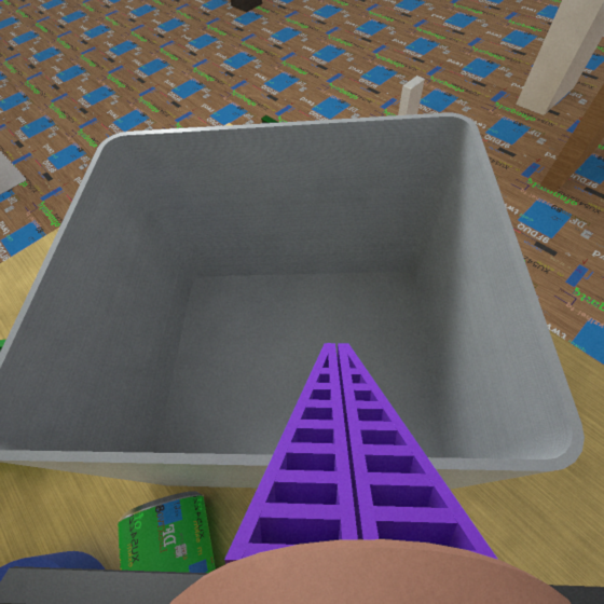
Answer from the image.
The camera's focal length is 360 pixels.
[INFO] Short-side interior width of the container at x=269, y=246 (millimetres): 229 mm
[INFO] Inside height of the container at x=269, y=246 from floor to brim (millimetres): 196 mm
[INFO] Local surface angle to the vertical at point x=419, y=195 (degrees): 0 deg
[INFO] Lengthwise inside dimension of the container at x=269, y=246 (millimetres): 271 mm
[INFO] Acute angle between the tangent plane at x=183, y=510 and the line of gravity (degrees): 41 deg
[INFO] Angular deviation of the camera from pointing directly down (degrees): 30 deg
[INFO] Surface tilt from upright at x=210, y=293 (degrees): 90 deg
